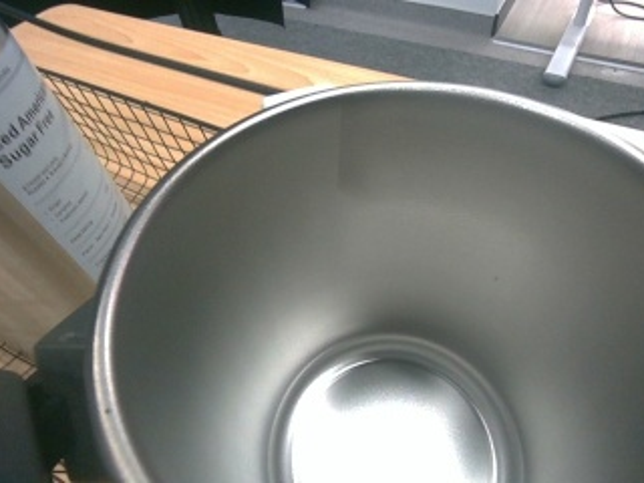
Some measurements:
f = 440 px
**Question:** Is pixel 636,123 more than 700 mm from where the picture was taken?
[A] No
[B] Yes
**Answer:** B

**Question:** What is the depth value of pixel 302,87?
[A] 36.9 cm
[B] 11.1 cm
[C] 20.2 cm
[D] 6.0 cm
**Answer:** A

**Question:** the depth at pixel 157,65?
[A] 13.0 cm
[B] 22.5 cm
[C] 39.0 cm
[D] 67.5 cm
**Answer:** C

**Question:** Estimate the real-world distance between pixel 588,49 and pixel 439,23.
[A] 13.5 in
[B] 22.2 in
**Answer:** B

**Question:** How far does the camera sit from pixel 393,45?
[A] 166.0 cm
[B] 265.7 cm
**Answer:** A

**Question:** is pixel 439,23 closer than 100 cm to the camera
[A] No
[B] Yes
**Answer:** A

